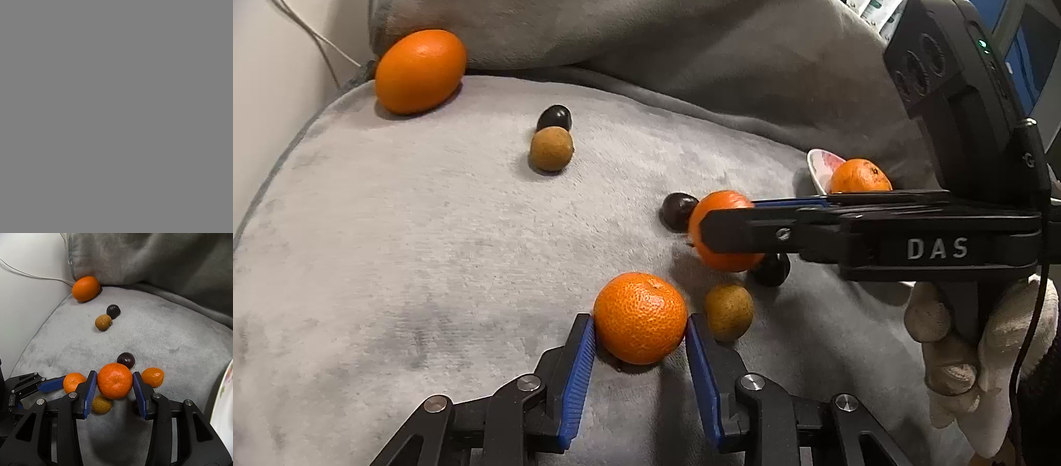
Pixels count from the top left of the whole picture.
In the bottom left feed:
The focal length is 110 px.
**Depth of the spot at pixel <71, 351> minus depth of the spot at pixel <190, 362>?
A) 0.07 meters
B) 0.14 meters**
A) 0.07 meters

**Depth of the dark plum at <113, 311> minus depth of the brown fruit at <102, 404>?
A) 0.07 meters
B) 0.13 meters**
A) 0.07 meters

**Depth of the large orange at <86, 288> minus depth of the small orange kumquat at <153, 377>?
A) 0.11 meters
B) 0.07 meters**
A) 0.11 meters

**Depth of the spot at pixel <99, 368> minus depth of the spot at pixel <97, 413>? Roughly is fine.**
0.03 meters

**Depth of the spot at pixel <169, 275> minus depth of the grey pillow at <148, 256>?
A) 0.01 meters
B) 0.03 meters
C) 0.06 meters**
B) 0.03 meters

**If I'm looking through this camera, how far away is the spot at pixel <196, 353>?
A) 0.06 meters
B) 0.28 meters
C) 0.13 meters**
C) 0.13 meters

